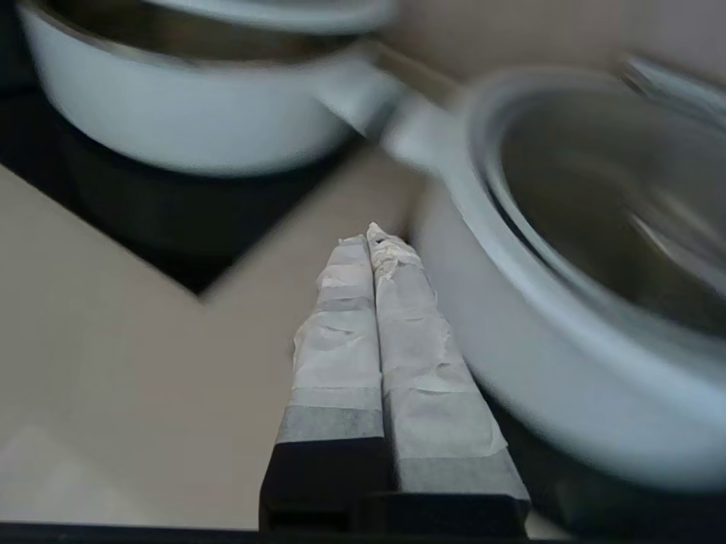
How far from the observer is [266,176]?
0.428m

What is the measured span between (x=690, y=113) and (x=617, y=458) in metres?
0.300

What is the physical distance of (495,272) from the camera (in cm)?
30.2

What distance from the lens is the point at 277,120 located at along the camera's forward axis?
1.282ft

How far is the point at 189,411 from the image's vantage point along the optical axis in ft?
0.953

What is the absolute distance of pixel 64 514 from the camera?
0.241 m

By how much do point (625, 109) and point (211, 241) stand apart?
347 millimetres

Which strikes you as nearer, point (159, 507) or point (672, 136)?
point (159, 507)

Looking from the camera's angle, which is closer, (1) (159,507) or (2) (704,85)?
(1) (159,507)

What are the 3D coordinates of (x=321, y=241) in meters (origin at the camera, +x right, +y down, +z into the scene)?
(-0.034, -0.025, 0.391)

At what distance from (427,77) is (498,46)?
87 mm

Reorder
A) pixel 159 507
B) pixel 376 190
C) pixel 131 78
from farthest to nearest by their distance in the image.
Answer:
1. pixel 376 190
2. pixel 131 78
3. pixel 159 507

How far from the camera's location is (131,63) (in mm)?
331

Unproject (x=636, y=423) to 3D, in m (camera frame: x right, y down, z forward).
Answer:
(0.153, 0.085, 0.281)

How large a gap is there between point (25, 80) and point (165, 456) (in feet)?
1.315

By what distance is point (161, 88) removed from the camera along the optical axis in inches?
13.55

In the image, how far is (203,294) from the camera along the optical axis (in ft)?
1.110

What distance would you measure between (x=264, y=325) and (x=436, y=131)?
0.629 ft

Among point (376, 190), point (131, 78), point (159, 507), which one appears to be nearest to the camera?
point (159, 507)

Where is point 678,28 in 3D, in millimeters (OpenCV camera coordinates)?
(289, -224, 461)

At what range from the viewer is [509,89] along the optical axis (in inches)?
14.55

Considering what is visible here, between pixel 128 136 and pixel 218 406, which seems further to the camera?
pixel 128 136

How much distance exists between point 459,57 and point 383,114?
0.249 m
